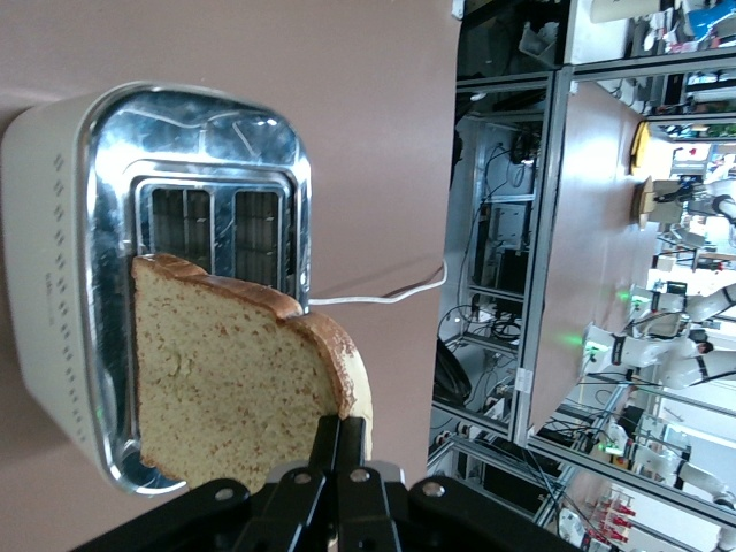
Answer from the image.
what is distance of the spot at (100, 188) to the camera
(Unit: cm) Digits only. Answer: 21.3
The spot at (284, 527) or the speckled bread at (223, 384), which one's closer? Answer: spot at (284, 527)
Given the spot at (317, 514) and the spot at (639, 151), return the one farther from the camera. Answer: spot at (639, 151)
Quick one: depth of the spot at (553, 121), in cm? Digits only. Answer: 120.7
